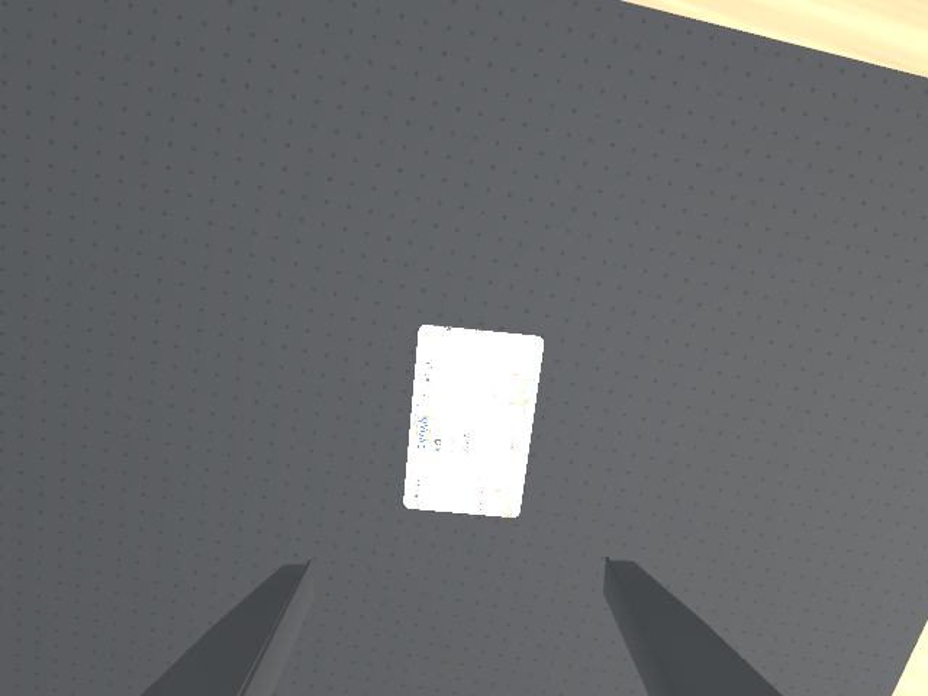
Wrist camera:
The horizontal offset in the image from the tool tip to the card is 0.6 centimetres to the right.
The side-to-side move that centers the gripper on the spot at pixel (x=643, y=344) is 8.0 centimetres to the right.
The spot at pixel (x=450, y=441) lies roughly 9.9 centimetres from the fingertips.
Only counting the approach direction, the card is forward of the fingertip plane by 9.8 centimetres.
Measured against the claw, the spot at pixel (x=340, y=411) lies left.
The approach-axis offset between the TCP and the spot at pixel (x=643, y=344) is 9.9 centimetres.
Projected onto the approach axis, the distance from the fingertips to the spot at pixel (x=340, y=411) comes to 9.9 centimetres.
